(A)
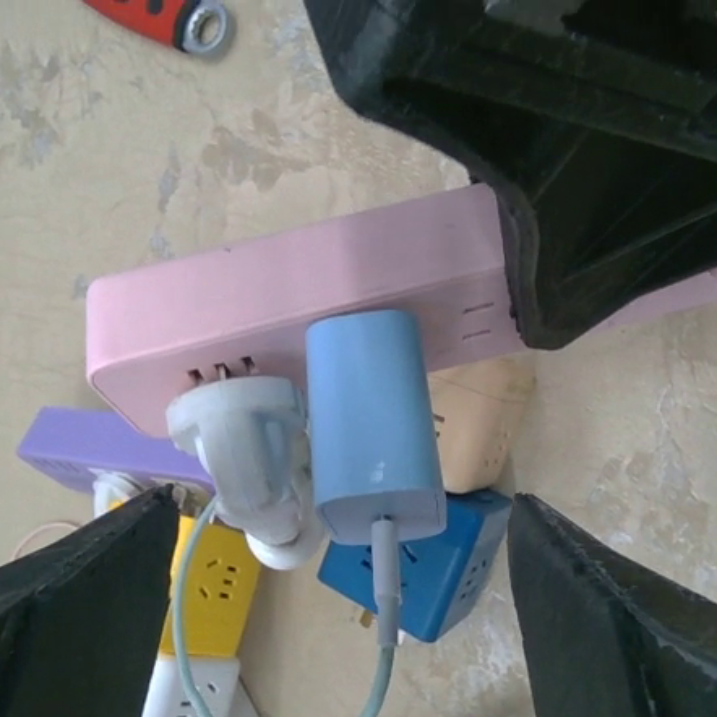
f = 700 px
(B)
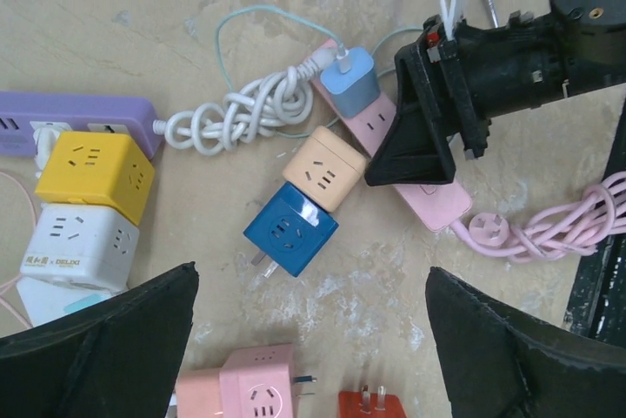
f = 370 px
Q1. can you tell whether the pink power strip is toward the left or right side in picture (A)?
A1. Left.

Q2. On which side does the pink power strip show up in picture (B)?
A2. Right.

